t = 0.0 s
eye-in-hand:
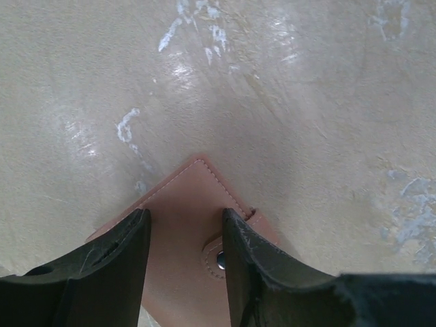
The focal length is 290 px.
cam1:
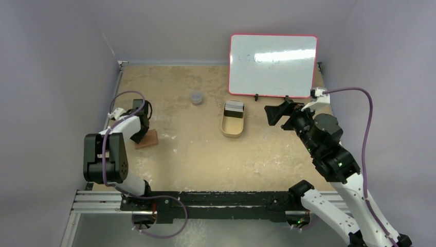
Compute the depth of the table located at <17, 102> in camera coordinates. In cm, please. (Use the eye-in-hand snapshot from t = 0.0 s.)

14.4 cm

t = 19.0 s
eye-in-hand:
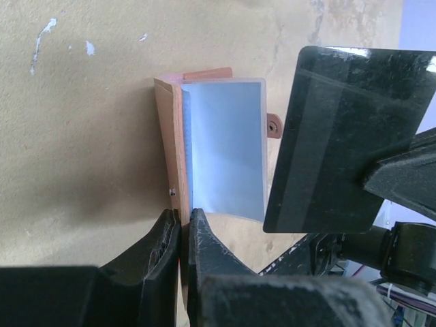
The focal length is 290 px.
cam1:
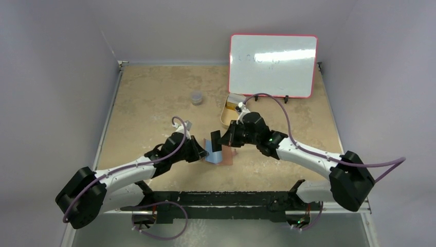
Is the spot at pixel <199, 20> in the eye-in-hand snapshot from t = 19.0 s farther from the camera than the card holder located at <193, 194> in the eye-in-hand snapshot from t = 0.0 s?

yes

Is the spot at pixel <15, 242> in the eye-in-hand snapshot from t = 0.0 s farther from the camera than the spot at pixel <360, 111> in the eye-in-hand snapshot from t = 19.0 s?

yes

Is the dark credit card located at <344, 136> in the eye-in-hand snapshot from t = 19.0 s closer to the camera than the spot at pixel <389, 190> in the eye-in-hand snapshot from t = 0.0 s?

yes

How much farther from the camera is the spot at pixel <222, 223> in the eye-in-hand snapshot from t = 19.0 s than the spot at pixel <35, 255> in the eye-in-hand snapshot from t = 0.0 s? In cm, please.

10.4 cm

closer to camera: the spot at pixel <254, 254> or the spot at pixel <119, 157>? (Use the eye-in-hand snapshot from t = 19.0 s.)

the spot at pixel <119, 157>

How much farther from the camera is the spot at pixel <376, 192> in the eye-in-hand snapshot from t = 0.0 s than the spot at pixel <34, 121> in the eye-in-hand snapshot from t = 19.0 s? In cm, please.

2.3 cm

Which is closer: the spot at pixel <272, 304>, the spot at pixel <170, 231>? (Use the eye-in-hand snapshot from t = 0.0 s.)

the spot at pixel <272, 304>

